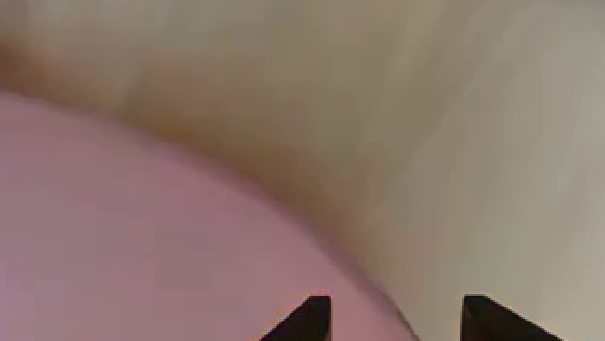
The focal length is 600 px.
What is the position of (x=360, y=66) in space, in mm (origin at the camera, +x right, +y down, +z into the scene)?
(12, -21, 125)

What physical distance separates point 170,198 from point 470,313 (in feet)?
0.215

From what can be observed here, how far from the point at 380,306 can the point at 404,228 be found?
0.063ft

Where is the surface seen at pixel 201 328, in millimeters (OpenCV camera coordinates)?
(-23, 37, 140)

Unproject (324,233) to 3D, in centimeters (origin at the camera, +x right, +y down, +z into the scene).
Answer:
(0.5, 1.5, 13.8)

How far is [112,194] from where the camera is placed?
125mm

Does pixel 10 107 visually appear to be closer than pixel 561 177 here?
Yes

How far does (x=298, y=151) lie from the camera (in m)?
0.130

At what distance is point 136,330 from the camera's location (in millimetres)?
138

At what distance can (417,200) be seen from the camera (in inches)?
5.44

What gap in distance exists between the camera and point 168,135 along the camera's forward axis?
0.409ft

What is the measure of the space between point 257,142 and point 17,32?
0.159 ft

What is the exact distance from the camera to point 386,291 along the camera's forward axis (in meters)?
0.146

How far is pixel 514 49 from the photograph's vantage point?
127 millimetres

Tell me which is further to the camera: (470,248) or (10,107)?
(470,248)

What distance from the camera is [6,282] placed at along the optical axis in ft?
0.427

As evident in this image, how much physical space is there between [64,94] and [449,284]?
3.84 inches

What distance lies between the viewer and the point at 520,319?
0.091 meters

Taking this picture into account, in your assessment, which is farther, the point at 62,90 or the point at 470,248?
the point at 470,248

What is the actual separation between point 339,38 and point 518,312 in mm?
87

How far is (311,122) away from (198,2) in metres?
0.032
